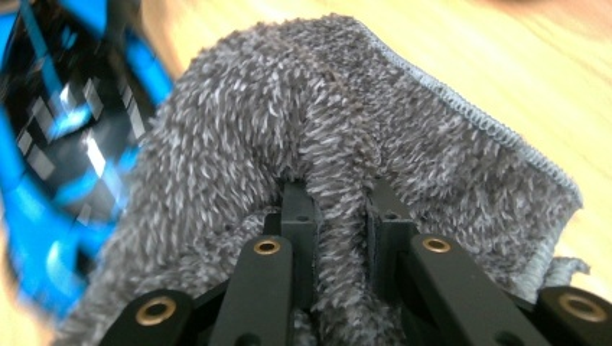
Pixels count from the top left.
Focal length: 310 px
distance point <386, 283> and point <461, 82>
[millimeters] My estimate is 107mm.
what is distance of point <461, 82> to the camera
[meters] It's roughly 0.142m from the lens.
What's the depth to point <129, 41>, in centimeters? Roughly 10.0cm from the viewpoint.
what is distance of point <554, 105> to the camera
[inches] The camera is 5.3in from point <554, 105>.
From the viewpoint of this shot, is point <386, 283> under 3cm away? no
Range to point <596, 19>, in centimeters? The camera is 15.6cm from point <596, 19>.
